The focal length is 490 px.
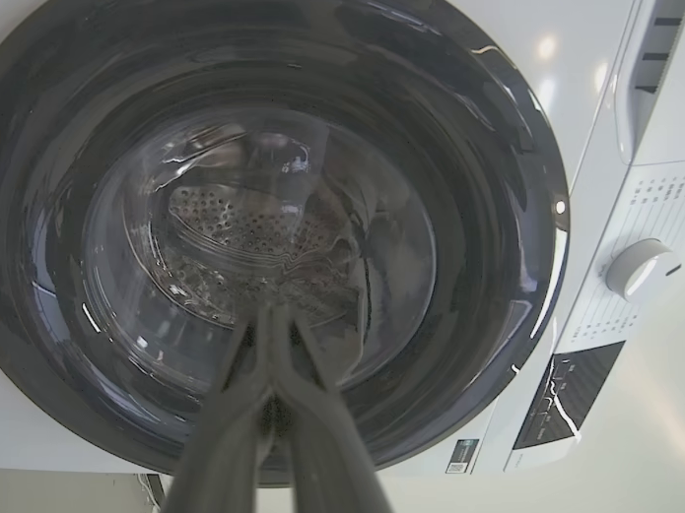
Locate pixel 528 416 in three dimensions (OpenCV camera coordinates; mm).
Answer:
(196, 172, 541)

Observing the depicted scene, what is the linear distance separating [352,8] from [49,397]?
417mm

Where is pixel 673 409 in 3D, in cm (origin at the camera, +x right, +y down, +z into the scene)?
(37.4, 17.4, 58.7)

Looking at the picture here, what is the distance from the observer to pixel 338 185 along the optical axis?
0.381 metres

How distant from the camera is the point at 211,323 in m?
0.458

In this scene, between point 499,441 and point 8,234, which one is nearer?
point 8,234

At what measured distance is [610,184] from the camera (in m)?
0.392

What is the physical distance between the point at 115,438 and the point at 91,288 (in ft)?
0.537

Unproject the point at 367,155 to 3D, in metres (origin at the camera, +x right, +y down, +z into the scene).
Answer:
(0.016, -0.075, 0.357)

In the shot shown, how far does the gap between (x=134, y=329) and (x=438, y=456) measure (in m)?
0.365

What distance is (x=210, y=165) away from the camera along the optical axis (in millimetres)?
363

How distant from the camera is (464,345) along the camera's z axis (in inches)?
16.94

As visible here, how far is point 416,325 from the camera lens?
0.437m

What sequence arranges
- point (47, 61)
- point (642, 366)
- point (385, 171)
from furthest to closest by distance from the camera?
1. point (642, 366)
2. point (385, 171)
3. point (47, 61)

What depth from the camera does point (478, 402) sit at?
17.64 inches

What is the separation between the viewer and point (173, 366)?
1.491ft

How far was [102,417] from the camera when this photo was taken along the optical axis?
1.413 feet

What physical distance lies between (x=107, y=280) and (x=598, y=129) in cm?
40.7

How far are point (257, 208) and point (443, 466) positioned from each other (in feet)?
1.254

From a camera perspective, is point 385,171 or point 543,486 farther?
point 543,486

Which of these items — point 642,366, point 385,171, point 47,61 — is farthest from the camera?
point 642,366

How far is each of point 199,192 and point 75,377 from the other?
211 millimetres

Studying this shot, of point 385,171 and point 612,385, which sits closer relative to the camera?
point 385,171
